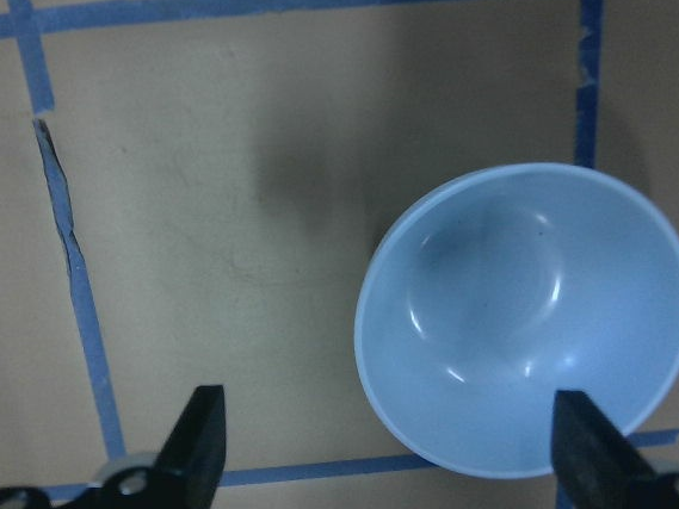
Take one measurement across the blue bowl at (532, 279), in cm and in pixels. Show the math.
True size ≈ 13.5 cm
Edge pixels: (367, 393), (676, 238)
Size in pixels = √((676 - 367)² + (393 - 238)²) = 346 px
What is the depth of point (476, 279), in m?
0.261
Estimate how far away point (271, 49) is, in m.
0.236
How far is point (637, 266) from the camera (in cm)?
23.2
